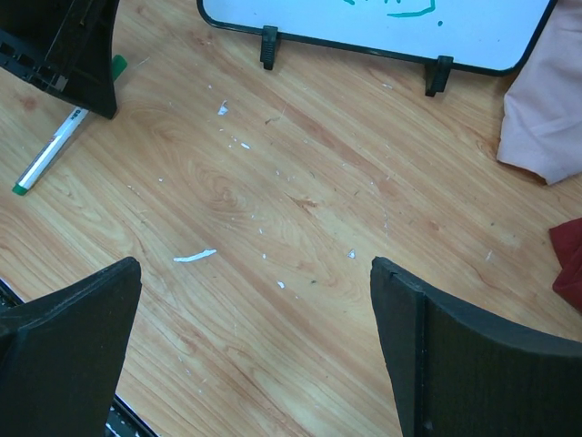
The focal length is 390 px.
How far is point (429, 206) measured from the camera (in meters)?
0.342

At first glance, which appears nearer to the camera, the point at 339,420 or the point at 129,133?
the point at 339,420

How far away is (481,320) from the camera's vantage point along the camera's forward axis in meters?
0.091

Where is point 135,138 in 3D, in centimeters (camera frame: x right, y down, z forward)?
(-13.6, -6.9, 33.4)

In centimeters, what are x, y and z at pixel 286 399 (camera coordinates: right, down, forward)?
(-0.3, 13.0, 28.1)

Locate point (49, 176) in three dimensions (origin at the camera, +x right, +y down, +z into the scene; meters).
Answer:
(-0.202, -0.035, 0.314)

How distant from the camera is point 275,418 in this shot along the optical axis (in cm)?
27.6

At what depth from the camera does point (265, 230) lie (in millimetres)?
319

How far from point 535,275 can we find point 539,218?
5.3 centimetres

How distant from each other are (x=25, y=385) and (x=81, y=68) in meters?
0.268

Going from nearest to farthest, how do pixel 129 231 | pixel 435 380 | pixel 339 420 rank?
pixel 435 380 < pixel 339 420 < pixel 129 231

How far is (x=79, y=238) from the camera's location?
301 millimetres

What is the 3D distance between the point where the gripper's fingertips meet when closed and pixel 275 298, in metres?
0.160

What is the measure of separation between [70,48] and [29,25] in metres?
0.025

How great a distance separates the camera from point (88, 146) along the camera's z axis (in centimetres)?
32.7

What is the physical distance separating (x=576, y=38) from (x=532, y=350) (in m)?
0.376

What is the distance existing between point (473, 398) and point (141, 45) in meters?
0.393

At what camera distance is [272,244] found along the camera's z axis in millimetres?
316

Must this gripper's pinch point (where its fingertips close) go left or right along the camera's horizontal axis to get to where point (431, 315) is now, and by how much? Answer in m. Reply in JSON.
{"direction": "right", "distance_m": 0.047}

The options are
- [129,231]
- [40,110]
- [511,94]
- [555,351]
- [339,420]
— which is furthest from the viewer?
[511,94]

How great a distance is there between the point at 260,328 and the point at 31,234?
195mm

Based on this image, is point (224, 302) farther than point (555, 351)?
Yes

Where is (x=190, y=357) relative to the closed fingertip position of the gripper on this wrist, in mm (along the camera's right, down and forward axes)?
(-60, 83, 134)

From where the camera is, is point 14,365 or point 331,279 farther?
point 331,279

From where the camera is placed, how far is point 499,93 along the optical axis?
0.389 metres

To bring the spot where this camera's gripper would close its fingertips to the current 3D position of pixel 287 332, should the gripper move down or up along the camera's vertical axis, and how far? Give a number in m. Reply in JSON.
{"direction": "down", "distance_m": 0.067}

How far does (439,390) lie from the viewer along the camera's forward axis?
90mm
